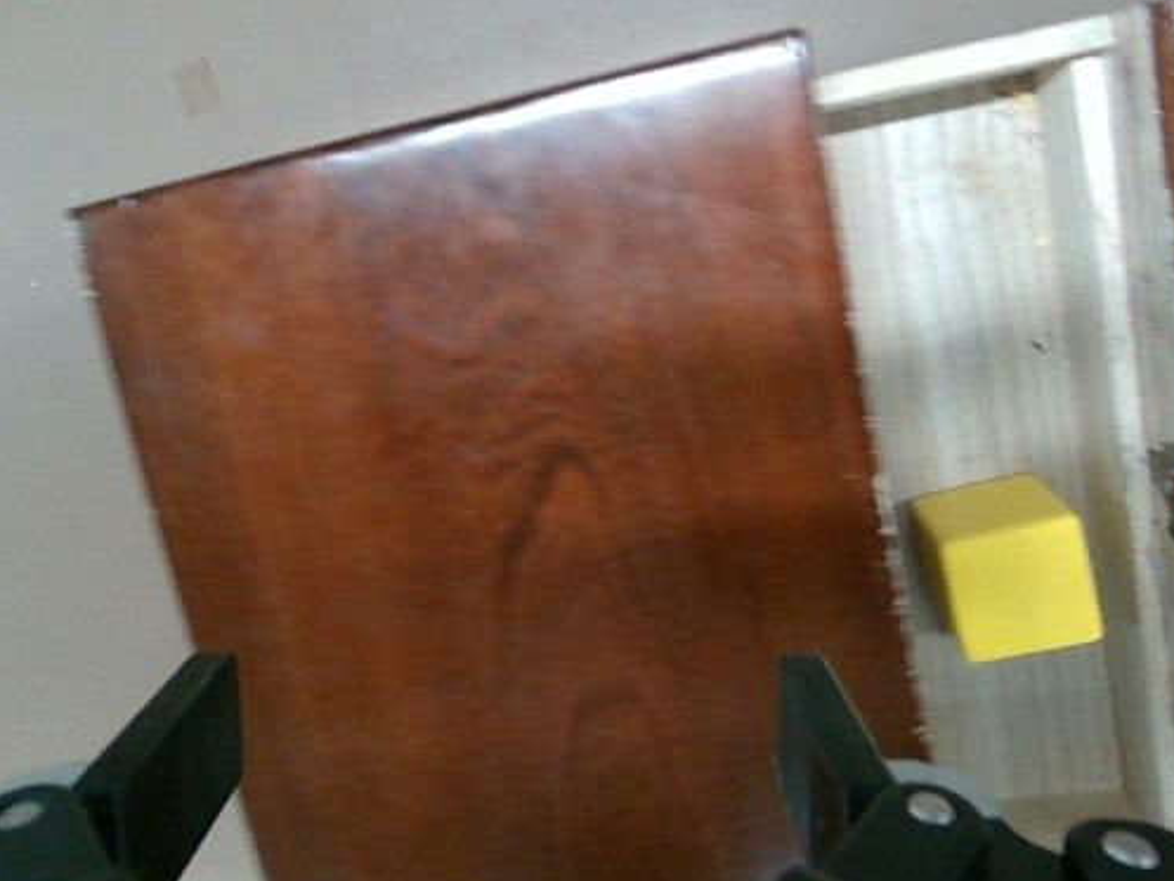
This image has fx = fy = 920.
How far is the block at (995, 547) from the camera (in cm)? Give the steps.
Physical span: about 6.7 cm
Opposite edges: (982, 483), (1018, 657)
Apparent span = sqrt((1018 - 982)^2 + (657 - 483)^2) = 178 px
Depth = focal length * physical span / apparent span = 920 * 6.7 / 178 = 34.6 cm
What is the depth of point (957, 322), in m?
0.38
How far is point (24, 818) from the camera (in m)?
0.10
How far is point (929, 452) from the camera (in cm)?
38.9
